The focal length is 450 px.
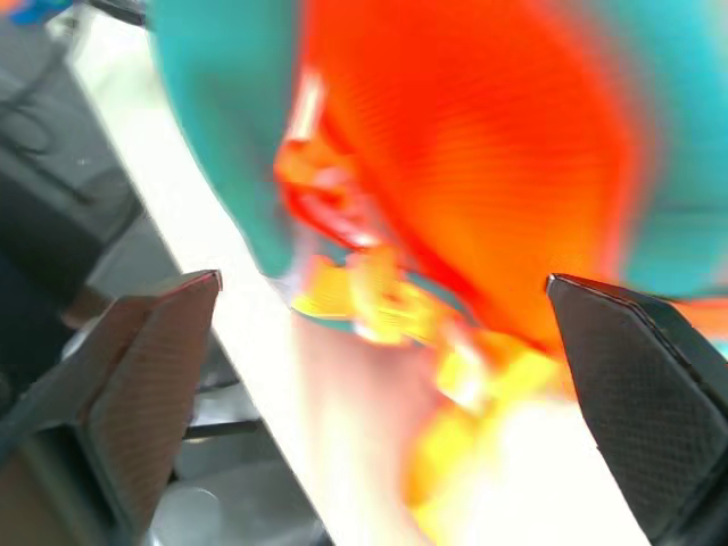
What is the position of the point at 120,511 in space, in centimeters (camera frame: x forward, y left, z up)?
(6.3, 3.4, -3.4)

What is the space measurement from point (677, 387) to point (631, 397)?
0.034ft

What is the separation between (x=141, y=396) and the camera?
6.7 cm

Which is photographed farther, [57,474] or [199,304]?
[199,304]

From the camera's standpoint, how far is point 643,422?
0.225 ft

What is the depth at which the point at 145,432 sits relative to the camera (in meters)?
0.069

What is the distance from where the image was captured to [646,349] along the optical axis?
6.9cm

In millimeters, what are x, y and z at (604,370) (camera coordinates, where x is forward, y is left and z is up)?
(80, -44, -18)

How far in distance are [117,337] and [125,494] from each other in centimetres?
2.2

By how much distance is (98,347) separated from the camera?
64 mm

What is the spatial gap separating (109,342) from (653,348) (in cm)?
8.1

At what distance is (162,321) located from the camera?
0.074 m

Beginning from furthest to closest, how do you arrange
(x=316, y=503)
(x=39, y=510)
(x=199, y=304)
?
(x=316, y=503) → (x=199, y=304) → (x=39, y=510)

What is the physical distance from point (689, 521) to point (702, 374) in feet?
0.070

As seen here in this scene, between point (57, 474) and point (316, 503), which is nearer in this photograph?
point (57, 474)

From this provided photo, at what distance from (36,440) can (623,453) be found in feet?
0.282

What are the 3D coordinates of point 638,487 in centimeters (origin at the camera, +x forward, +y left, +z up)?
(7.0, -4.4, -3.4)

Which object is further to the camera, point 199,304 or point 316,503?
point 316,503

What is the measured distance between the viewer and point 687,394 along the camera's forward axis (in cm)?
6.0

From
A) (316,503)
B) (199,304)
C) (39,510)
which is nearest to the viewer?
(39,510)

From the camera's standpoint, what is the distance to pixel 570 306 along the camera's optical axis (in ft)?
0.309

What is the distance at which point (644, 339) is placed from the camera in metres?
0.070
